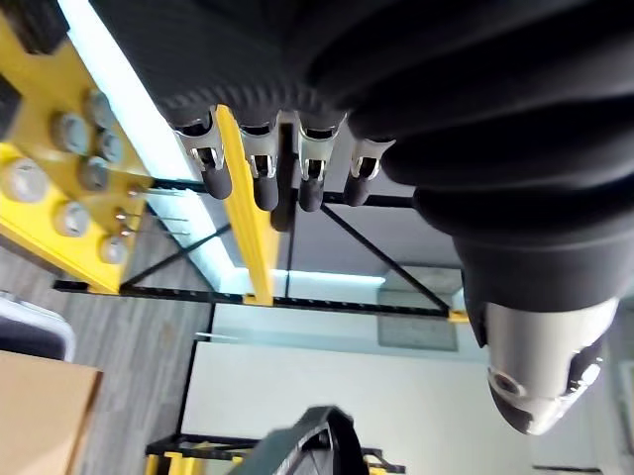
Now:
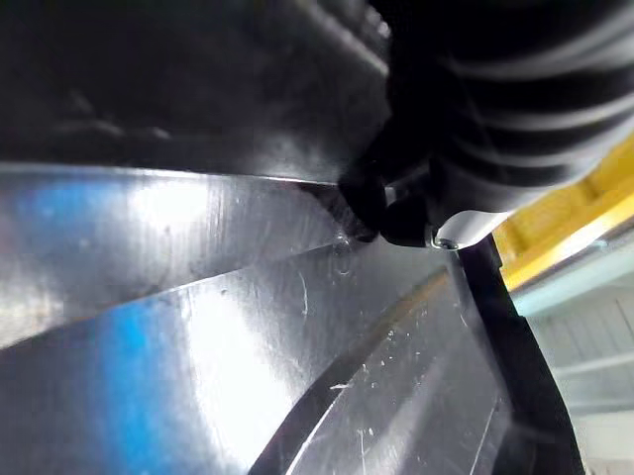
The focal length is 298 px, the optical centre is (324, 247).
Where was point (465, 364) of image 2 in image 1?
out of view
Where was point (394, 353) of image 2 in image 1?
out of view
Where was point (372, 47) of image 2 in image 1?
moved
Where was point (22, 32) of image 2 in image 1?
on the gripper
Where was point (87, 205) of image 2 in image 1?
out of view
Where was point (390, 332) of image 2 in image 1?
out of view
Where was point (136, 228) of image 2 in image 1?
out of view
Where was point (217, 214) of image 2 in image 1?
out of view
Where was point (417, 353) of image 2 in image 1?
out of view
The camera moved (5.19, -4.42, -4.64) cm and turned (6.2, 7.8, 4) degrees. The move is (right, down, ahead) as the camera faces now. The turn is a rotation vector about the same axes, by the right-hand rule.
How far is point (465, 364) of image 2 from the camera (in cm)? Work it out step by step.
Match in image 1: out of view, so can't triangulate
Depth by eye ≈ 16.8 cm
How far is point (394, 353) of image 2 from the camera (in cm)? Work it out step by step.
Match in image 1: out of view, so can't triangulate
Depth by eye ≈ 13.1 cm
